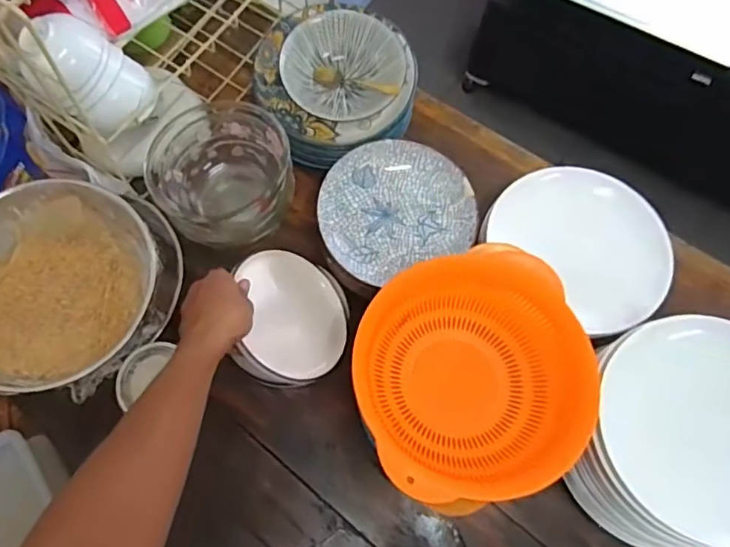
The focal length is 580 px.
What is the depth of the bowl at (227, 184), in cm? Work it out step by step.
Opposite edges: (143, 177), (293, 176)
Actual size ≈ 19.5 cm
Size in the image = √((293 - 143)² + (177 - 176)²) = 150 px
Depth = focal length × actual size / size in the image = 580 × 19.5 / 150 = 75.4 cm
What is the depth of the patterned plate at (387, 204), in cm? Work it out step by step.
Opposite edges: (316, 213), (478, 213)
Actual size ≈ 21.0 cm
Size in the image = 478 - 316 = 162 px
Depth = focal length × actual size / size in the image = 580 × 21.0 / 162 = 75.2 cm
